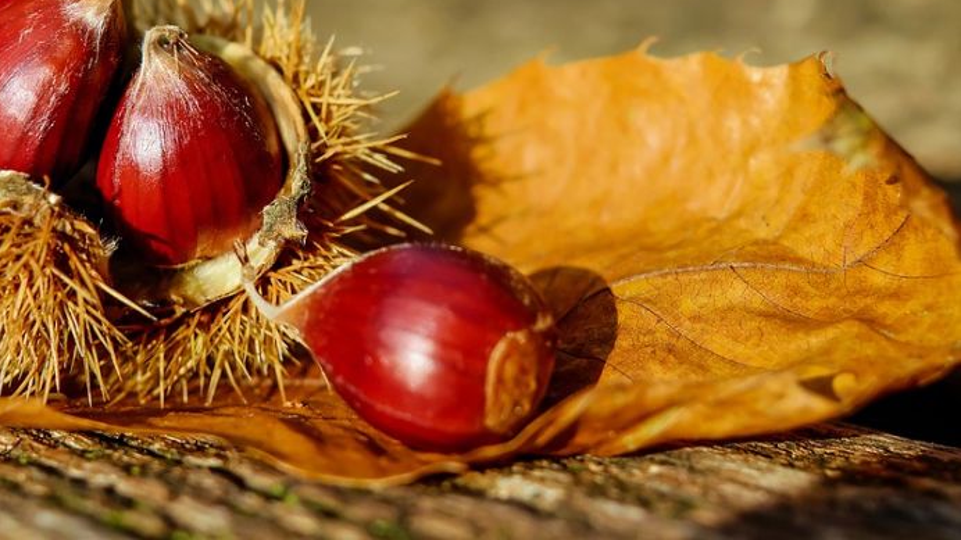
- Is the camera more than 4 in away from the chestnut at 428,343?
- Yes.
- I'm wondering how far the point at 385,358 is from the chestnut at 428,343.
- The distance separating the chestnut at 428,343 and the point at 385,358 is roughly 0.2 in.
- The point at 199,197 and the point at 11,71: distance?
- A string stretched from the point at 199,197 to the point at 11,71 would measure 1.1 in.
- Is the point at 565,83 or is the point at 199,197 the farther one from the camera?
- Comparing the point at 199,197 and the point at 565,83, the more distant object is the point at 565,83.
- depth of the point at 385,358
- The camera sees the point at 385,358 at a depth of 7.6 in.
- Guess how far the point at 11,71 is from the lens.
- Seen from the camera, the point at 11,71 lies at a depth of 8.3 in.
